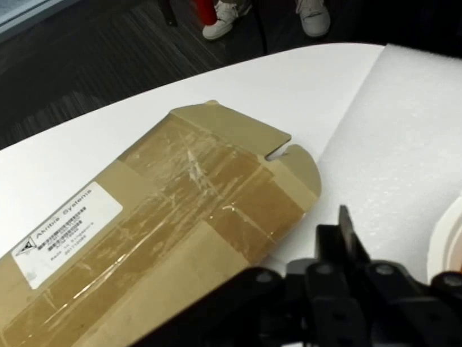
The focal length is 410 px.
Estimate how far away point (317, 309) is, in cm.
10.0
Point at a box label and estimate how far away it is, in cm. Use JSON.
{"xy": [47, 248], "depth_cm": 28.7}
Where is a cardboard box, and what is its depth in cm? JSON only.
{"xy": [180, 217], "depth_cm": 26.2}
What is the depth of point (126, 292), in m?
0.24
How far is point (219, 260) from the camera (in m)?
0.25
